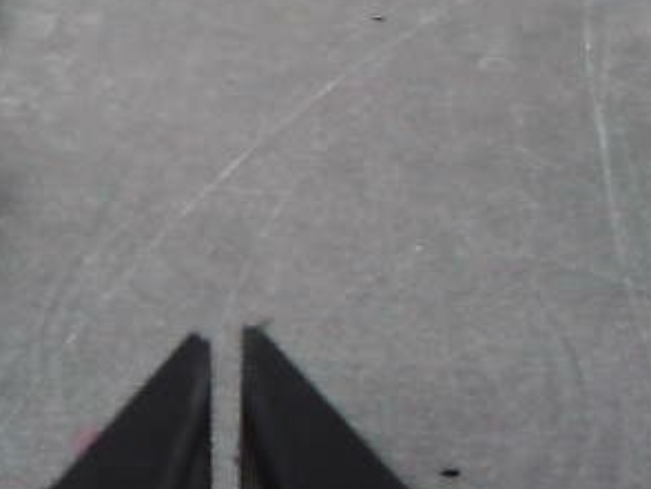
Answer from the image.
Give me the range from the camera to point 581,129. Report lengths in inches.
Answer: 15.6 in.
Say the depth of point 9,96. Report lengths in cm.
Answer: 36.9 cm.
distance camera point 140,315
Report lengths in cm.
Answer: 29.0 cm.
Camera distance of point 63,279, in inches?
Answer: 11.7 in.
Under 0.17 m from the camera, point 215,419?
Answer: No.
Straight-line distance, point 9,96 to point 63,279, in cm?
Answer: 10.7 cm.
